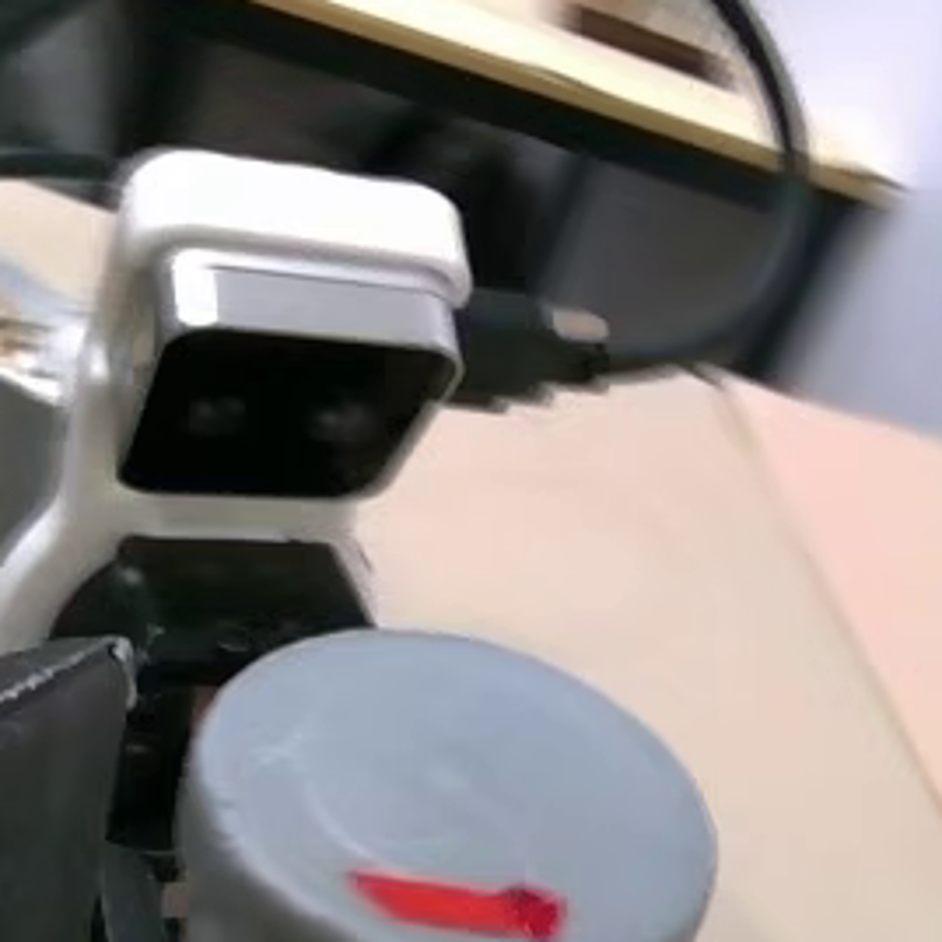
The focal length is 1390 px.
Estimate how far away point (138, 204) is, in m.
0.182
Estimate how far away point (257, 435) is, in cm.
19.8
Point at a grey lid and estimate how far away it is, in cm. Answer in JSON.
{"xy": [449, 761], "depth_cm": 14.0}
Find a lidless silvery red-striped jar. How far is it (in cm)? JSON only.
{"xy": [449, 866], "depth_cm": 13.0}
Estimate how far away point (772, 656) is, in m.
0.505
